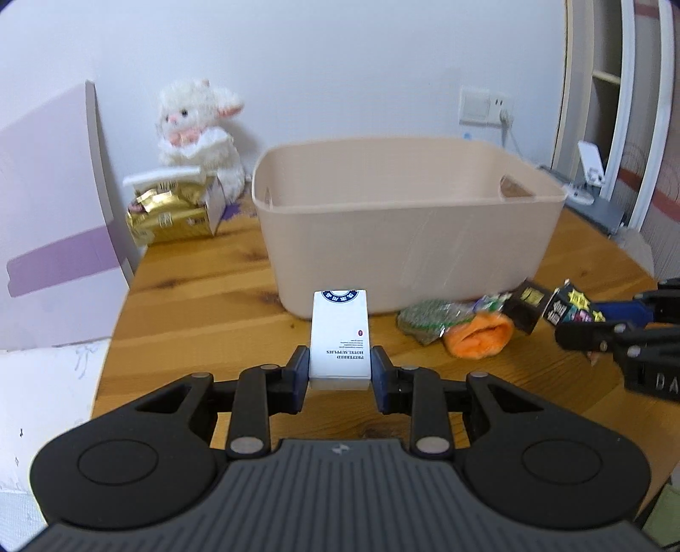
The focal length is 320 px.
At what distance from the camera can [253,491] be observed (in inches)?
1.81

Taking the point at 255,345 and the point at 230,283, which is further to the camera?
the point at 230,283

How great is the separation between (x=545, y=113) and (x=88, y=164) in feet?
3.760

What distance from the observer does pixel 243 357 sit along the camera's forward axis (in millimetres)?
265

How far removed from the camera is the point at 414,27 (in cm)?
50.8

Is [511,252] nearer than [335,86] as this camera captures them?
Yes

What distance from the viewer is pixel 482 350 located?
25.1 centimetres

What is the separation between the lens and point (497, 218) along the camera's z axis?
0.757 ft

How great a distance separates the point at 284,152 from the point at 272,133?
0.278 meters

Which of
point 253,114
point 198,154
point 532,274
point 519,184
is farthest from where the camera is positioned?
point 253,114

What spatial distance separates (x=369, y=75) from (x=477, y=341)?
0.570m

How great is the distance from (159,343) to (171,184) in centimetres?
25.5

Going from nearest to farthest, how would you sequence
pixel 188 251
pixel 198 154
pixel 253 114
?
pixel 188 251 < pixel 198 154 < pixel 253 114

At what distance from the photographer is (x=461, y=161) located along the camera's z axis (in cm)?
40.5

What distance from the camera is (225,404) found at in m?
0.093

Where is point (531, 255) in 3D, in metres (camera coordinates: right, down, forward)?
(0.185, -0.022, 0.271)

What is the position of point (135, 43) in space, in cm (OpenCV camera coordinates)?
(-39.3, -45.0, 38.1)

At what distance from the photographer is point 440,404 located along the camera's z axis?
0.258 feet

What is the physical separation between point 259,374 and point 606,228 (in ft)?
2.586

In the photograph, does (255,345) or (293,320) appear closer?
(255,345)

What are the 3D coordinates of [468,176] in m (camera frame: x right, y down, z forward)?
(0.181, -0.145, 0.414)

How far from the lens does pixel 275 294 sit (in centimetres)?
33.1

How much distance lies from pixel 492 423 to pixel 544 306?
0.802ft
